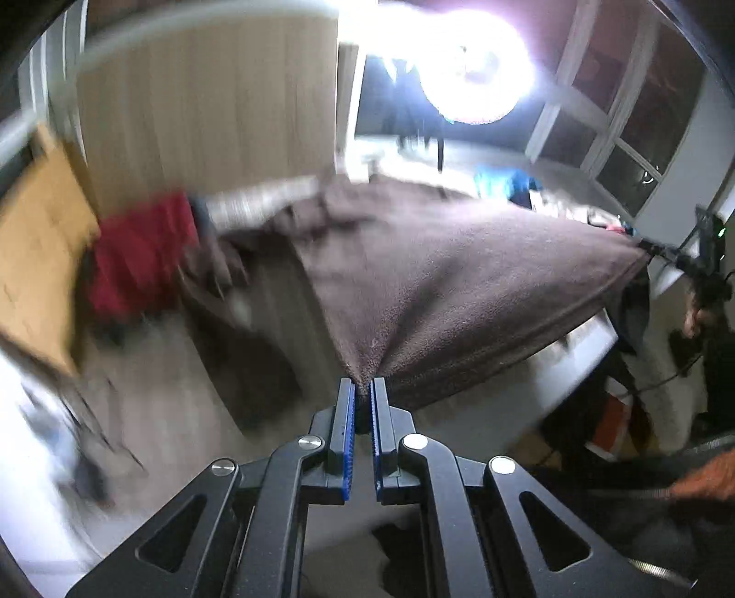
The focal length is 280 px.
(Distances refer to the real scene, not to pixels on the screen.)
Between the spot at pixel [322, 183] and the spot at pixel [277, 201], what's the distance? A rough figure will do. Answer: roughly 112 millimeters
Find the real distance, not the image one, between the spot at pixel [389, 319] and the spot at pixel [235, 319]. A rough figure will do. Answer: roughly 220 millimeters
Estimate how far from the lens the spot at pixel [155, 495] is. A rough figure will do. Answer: roughly 211 millimeters
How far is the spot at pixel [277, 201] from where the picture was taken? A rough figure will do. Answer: roughly 506 millimeters
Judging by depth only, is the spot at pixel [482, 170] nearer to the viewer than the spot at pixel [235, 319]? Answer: no
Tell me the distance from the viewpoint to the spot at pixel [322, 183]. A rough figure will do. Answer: roughly 557 millimeters
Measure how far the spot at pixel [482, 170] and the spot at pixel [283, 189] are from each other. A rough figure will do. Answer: roughly 586 millimeters
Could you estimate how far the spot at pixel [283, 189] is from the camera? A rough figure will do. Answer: roughly 528 millimeters
